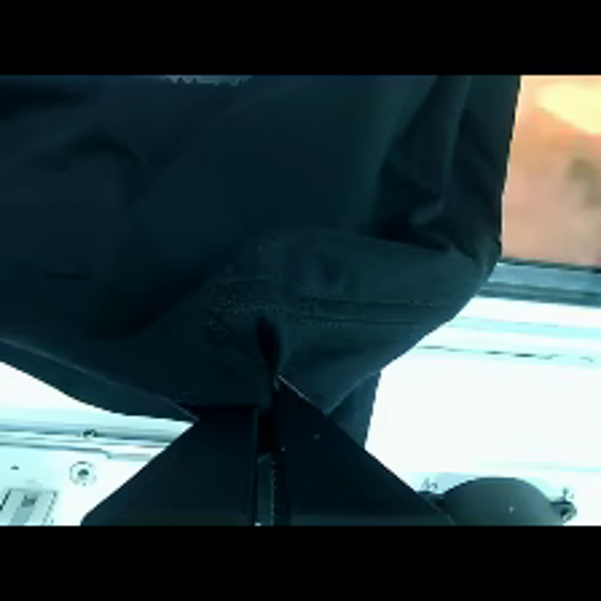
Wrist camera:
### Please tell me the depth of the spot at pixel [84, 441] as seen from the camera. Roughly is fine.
0.44m

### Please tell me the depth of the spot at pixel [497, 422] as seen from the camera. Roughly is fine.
0.43m

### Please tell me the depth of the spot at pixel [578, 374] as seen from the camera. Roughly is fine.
0.42m

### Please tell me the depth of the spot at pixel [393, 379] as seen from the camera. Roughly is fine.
0.42m

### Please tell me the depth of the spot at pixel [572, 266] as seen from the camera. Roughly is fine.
0.39m

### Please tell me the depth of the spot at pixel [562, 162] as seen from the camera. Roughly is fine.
0.36m

